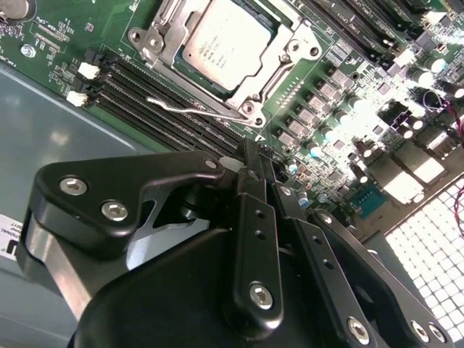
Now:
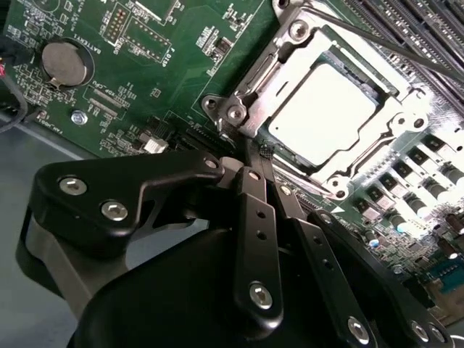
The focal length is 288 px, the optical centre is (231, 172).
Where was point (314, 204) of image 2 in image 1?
[237, 133]
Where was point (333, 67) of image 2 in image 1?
[232, 1]
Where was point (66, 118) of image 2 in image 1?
[17, 51]
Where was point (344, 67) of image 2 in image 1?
[242, 1]
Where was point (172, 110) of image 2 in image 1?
[105, 43]
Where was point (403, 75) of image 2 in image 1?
[293, 6]
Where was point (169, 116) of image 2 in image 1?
[103, 49]
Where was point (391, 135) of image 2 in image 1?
[291, 61]
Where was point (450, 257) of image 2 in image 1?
[361, 180]
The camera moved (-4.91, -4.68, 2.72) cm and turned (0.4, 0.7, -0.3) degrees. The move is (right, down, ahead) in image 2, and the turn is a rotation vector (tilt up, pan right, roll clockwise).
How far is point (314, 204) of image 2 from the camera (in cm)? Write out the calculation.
In image 1: (237, 133)
Lens distortion: small
Without the rotation = (237, 133) rotated by (-0.4, -0.7, 0.3) degrees = (234, 135)
Parallax in x = 234 - 314 = -80 px
Pixels from centre = 234 - 231 = 3 px
Depth = (focal length * move right - pixels from centre * move ahead) / parallax = (288 * (-4.91) - 3 * 2.72) / (-80) = (-1414.08 - 8.16) / (-80) = -1422.24 / (-80) = 17.8 cm
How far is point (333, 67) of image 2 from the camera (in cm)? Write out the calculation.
In image 1: (232, 1)
Lens distortion: small
Without the rotation = (232, 1) rotated by (-0.4, -0.7, 0.3) degrees = (229, 4)
Parallax in x = 229 - 333 = -104 px
Pixels from centre = 229 - 231 = -2 px
Depth = (focal length * move right - pixels from centre * move ahead) / parallax = (288 * (-4.91) - (-2) * 2.72) / (-104) = (-1414.08 - (-5.44)) / (-104) = -1408.64 / (-104) = 13.5 cm
